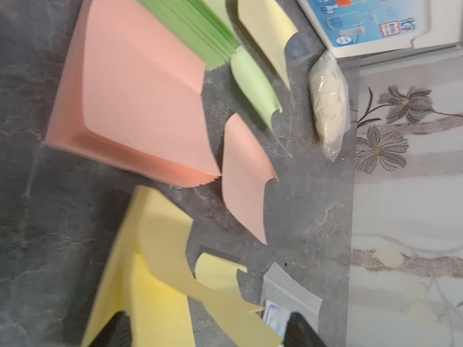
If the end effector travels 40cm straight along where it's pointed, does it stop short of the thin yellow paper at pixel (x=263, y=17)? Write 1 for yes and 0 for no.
0
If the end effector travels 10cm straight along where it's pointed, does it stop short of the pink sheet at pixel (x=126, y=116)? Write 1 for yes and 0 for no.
0
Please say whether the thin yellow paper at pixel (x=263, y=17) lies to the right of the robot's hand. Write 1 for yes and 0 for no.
1
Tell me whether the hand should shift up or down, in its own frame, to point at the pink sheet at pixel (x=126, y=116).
up
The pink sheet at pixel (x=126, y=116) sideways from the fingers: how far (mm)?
32mm left
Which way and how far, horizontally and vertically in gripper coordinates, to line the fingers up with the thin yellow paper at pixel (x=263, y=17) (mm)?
55mm right, then 83mm up
